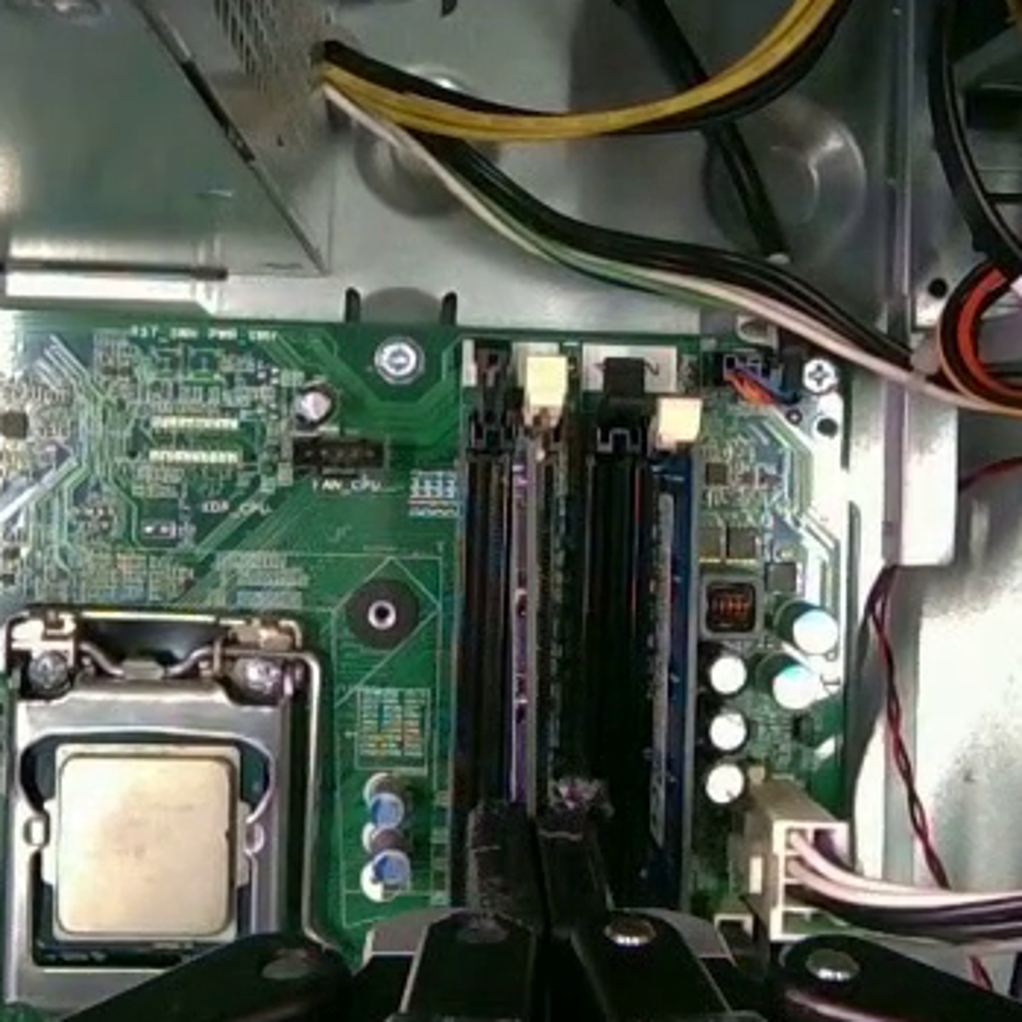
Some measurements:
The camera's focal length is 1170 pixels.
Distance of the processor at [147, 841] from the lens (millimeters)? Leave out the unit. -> 193
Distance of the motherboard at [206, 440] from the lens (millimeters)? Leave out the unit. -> 201
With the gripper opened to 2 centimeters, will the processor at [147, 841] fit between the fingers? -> No
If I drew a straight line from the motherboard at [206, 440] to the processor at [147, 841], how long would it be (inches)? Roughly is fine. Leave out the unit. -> 3
